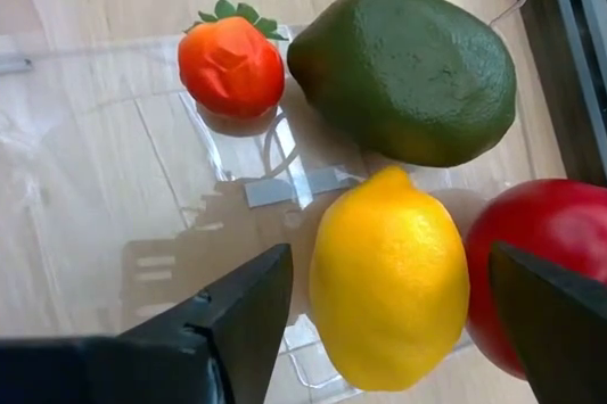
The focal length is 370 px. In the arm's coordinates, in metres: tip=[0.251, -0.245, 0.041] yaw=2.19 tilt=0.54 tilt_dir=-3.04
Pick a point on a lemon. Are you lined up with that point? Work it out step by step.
Lemon: pixel (385, 277)
Spot straight below the gripper: (385, 267)
Offset right in the picture: about -0.006 m
Offset up in the picture: about -0.002 m
Picture right, in the arm's axes = (cos(yaw), sin(yaw)) = (cos(2.19), sin(2.19)) = (-0.580, 0.814)
Picture up, in the arm's axes = (-sin(yaw), cos(yaw)) = (-0.814, -0.580)
Move = offset right * picture right + offset up * picture up = -0.006 * (-0.580, 0.814) + (-0.002) * (-0.814, -0.580) = (0.005, -0.004) m
New position = tip + move = (0.251, -0.245) + (0.005, -0.004) = (0.256, -0.249) m
Distance to move = sqrt(0.005^2 + (-0.004)^2) = 0.006 m
Lined up (within 0.02 m)? 0.006 < 0.02, so yes
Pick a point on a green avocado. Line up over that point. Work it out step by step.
Green avocado: pixel (403, 75)
Spot straight below the gripper: (385, 267)
Offset right in the picture: about 0.001 m
Offset up in the picture: about 0.055 m
Picture right, in the arm's axes = (cos(yaw), sin(yaw)) = (cos(2.19), sin(2.19)) = (-0.580, 0.814)
Picture up, in the arm's axes = (-sin(yaw), cos(yaw)) = (-0.814, -0.580)
Move = offset right * picture right + offset up * picture up = 0.001 * (-0.580, 0.814) + 0.055 * (-0.814, -0.580) = (-0.045, -0.031) m
New position = tip + move = (0.251, -0.245) + (-0.045, -0.031) = (0.206, -0.276) m
Distance to move = sqrt((-0.045)^2 + (-0.031)^2) = 0.055 m
Lined up before the move (within 0.02 m)? 0.055 >= 0.02, so no
